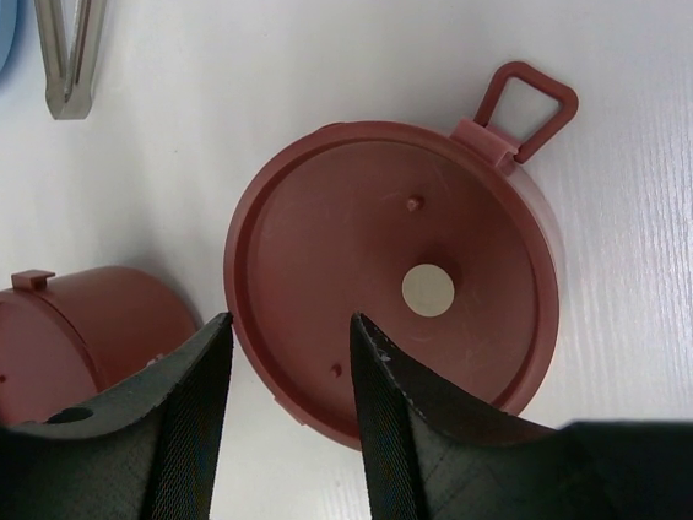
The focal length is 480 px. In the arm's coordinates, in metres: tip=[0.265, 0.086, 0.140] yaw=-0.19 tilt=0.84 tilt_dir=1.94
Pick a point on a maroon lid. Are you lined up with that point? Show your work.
Maroon lid: pixel (386, 221)
Spot straight below the gripper: (370, 275)
Error right in the image ≈ 0.007 m
Error up in the image ≈ 0.024 m
Image right, in the arm's axes = (cos(yaw), sin(yaw)) = (cos(-0.19), sin(-0.19)) = (0.982, -0.189)
Image up, in the arm's axes = (-sin(yaw), cos(yaw)) = (0.189, 0.982)
Move = error right × image right + error up × image up = 0.007 × (0.982, -0.189) + 0.024 × (0.189, 0.982) = (0.011, 0.022) m
New position = tip + move = (0.265, 0.086) + (0.011, 0.022) = (0.276, 0.108) m
Distance to move = √(0.011² + 0.022²) = 0.025 m
Lined up (within 0.02 m)? 0.025 ≥ 0.02, so no
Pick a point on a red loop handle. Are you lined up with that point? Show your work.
Red loop handle: pixel (516, 70)
Spot straight below the gripper: (370, 275)
Error right in the image ≈ 0.045 m
Error up in the image ≈ 0.090 m
Image right, in the arm's axes = (cos(yaw), sin(yaw)) = (cos(-0.19), sin(-0.19)) = (0.982, -0.189)
Image up, in the arm's axes = (-sin(yaw), cos(yaw)) = (0.189, 0.982)
Move = error right × image right + error up × image up = 0.045 × (0.982, -0.189) + 0.090 × (0.189, 0.982) = (0.061, 0.080) m
New position = tip + move = (0.265, 0.086) + (0.061, 0.080) = (0.326, 0.166) m
Distance to move = √(0.061² + 0.080²) = 0.101 m
Lined up (within 0.02 m)? 0.101 ≥ 0.02, so no
